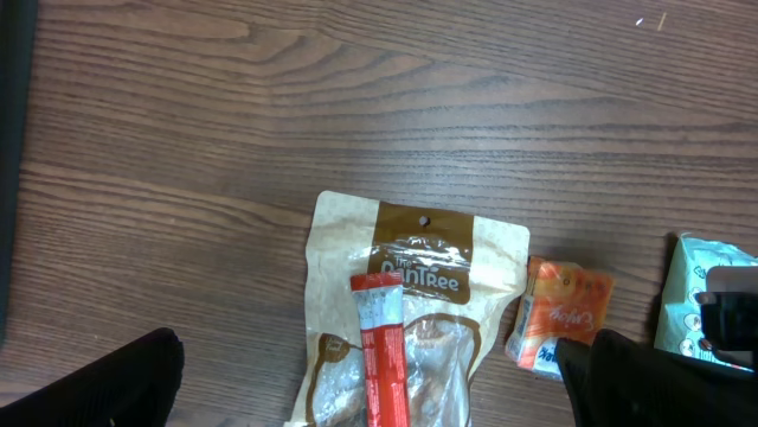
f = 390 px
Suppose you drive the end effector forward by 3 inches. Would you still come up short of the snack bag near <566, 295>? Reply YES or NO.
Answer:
YES
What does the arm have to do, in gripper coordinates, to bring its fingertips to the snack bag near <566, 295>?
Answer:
right: 4.9 inches, down: 3.5 inches, forward: 5.4 inches
